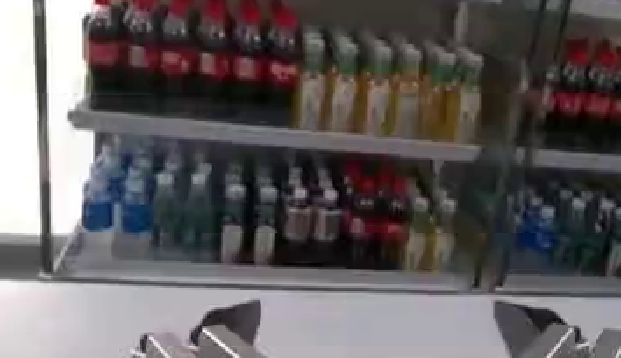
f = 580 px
* **estimated 3D distance, the point at (365, 279) to the point at (18, 146) (centimetres):** 122
* **more remote of the point at (272, 202) and the point at (4, 51):** point at (4, 51)
* **the point at (157, 106) distance from lens (centimetres):** 123
* **lens-to-point at (365, 279) distance (centimetres):** 135
* **the point at (18, 146) depth estimate (centimetres):** 187
* **Euclidean the point at (157, 106)–the point at (307, 41) (centimetres):** 35
